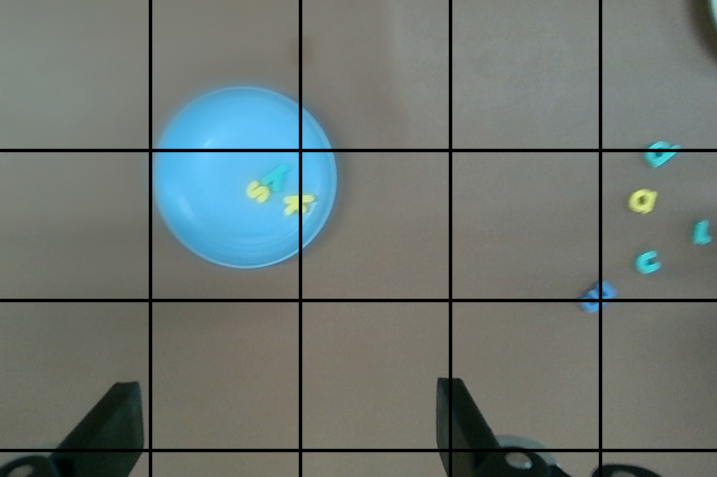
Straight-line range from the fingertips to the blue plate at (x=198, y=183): 42.1 cm.
